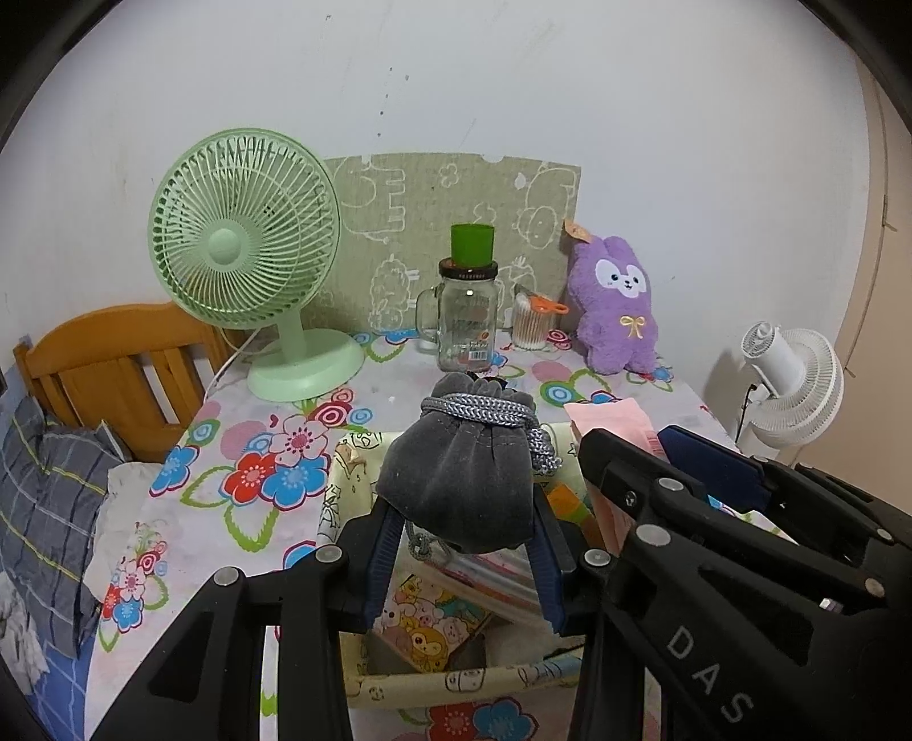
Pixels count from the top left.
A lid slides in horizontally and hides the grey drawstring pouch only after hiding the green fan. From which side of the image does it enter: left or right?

Left

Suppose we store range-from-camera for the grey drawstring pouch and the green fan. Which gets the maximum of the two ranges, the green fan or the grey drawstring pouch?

The green fan

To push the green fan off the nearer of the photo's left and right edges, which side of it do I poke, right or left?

Right

